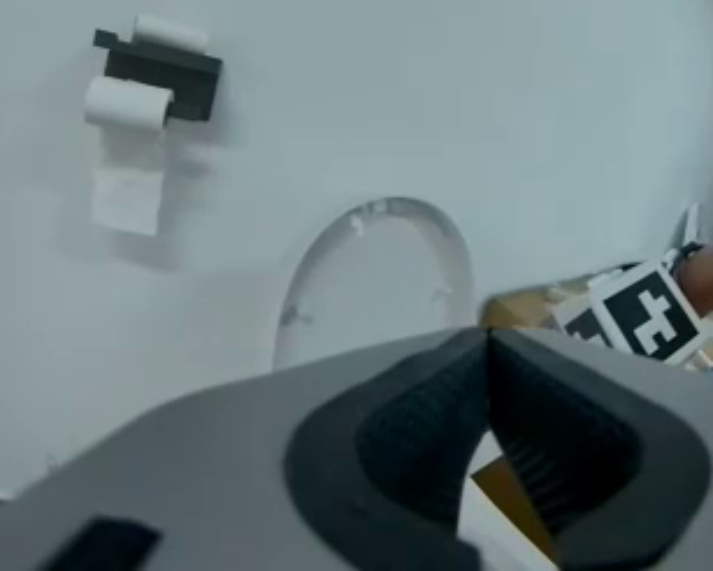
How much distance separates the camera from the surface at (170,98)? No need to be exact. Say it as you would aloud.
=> forty-one centimetres
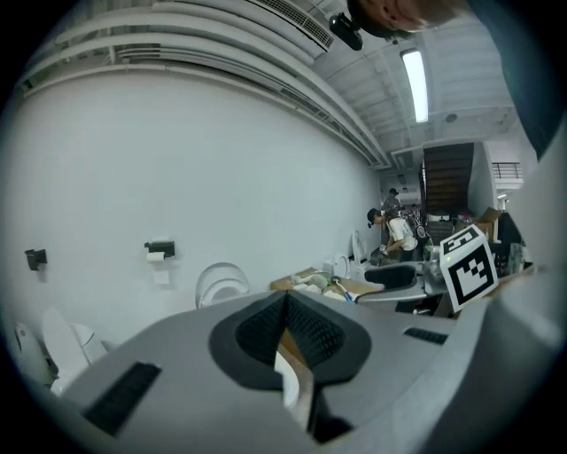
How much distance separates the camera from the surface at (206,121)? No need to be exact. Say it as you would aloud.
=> seventy-nine centimetres
